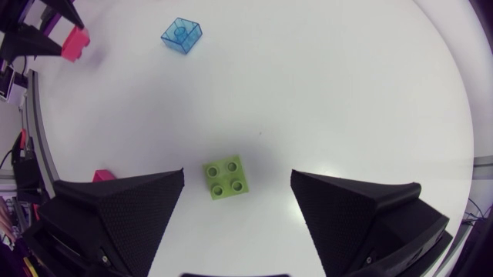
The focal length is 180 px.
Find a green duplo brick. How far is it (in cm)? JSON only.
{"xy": [227, 178], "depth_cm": 13.8}
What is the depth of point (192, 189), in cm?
15.6
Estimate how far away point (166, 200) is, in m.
0.082
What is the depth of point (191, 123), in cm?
16.5
